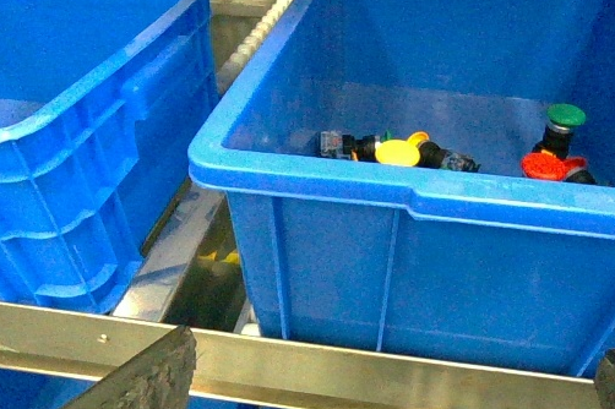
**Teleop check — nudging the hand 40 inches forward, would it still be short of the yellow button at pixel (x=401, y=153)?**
No.

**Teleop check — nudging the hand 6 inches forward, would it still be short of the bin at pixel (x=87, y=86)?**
Yes.

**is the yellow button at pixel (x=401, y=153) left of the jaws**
No.

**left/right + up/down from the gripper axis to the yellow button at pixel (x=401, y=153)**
1.7 inches right and 3.8 inches down.

